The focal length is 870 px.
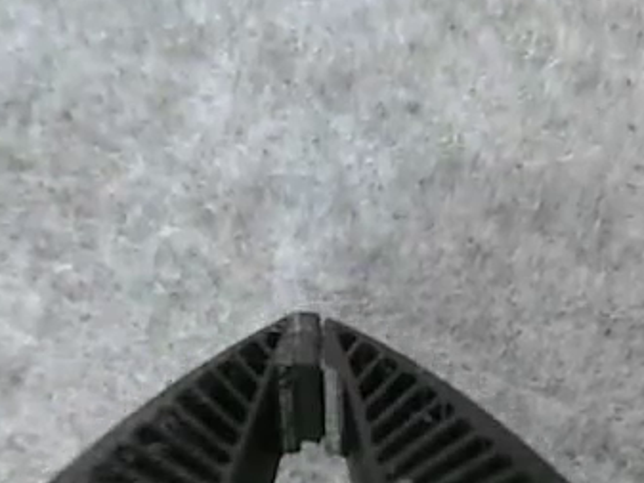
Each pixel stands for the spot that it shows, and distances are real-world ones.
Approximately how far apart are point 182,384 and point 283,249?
3.2 cm

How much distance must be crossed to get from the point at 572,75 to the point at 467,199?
25 millimetres

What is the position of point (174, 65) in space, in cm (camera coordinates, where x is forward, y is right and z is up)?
(13.0, -2.2, 2.6)

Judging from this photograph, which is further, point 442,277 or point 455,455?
point 442,277

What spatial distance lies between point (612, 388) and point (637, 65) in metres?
0.05

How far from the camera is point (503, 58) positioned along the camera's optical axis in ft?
0.43

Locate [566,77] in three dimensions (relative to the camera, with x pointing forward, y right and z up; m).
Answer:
(0.133, 0.038, 0.026)

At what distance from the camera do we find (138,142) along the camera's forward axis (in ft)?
0.43

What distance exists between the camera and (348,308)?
0.14 m

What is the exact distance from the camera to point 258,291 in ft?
0.45

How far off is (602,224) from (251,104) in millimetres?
59

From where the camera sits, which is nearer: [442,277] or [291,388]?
[291,388]

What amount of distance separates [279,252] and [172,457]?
0.04 m

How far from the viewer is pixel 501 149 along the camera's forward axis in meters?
0.13

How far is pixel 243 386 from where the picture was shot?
0.11 metres

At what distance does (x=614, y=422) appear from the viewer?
0.14 meters

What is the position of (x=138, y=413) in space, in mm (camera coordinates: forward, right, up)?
(106, -22, -20)

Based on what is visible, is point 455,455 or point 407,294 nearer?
point 455,455

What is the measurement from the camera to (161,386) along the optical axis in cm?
13.7

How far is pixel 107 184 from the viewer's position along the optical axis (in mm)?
132
